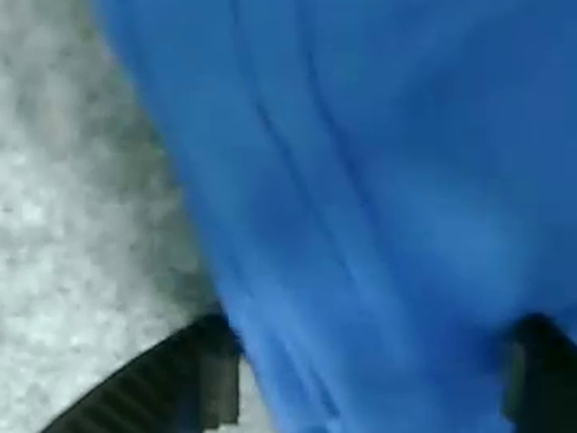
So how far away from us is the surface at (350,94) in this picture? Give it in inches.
That's 3.4 in.
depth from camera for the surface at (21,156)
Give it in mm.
Close to 96 mm.
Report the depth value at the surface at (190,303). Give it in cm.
Roughly 11.4 cm from the viewpoint.
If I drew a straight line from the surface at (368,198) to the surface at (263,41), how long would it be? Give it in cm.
About 2.7 cm, straight-line.
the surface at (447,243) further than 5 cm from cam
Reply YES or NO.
YES
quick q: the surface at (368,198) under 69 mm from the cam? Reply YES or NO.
NO
